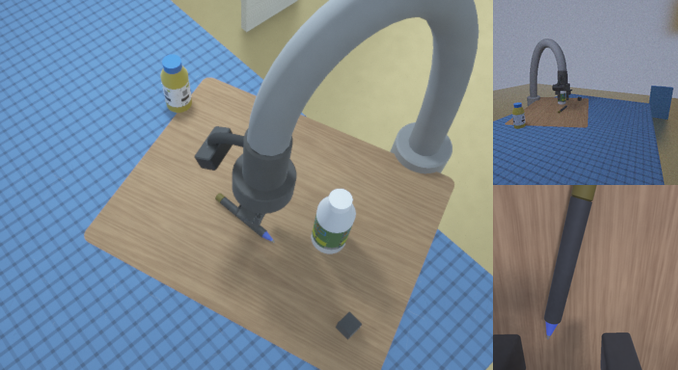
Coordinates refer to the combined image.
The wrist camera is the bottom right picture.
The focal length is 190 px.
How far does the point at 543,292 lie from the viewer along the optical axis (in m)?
0.142

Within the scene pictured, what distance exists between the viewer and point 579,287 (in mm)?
140

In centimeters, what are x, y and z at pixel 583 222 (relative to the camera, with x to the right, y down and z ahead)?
(-0.1, -3.2, 11.1)

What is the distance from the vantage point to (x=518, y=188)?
0.115 m

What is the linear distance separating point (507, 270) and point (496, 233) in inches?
1.02

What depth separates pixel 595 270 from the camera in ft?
0.442

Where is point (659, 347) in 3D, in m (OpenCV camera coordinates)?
(0.061, 0.058, 0.161)

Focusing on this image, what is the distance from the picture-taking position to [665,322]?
0.496ft

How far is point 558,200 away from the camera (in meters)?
0.117

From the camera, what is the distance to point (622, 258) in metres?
0.131

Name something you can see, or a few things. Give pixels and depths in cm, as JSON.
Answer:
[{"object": "marker", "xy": [569, 249], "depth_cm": 11.6}]

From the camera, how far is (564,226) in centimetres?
11.4
